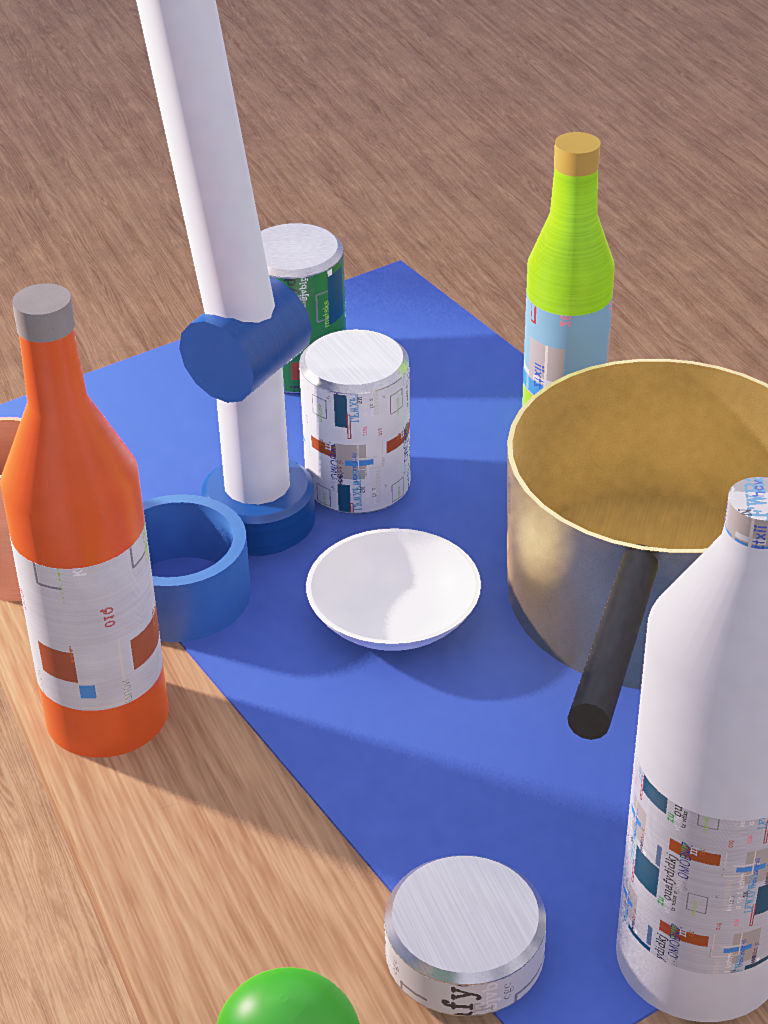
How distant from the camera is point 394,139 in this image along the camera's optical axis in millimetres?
3439

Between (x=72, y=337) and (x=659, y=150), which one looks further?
(x=659, y=150)

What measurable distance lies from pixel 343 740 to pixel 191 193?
34.2 cm

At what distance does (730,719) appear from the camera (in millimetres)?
811

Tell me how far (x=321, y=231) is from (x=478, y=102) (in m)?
2.276

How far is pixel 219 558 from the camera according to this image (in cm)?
123.4

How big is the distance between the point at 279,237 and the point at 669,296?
5.686 feet

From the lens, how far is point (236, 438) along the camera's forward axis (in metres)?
1.201

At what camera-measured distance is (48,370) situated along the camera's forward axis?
95.6cm

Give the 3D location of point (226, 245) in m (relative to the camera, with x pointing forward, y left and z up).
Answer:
(1.114, 0.096, 0.162)

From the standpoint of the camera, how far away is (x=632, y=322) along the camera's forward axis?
2.939m

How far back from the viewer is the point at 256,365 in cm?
114.3

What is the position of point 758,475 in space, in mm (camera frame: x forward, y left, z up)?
(1229, -251, 24)

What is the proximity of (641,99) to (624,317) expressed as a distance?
0.779 metres

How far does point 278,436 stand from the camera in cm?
120.8

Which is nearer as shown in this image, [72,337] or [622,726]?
[72,337]

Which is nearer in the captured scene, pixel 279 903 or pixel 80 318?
pixel 279 903
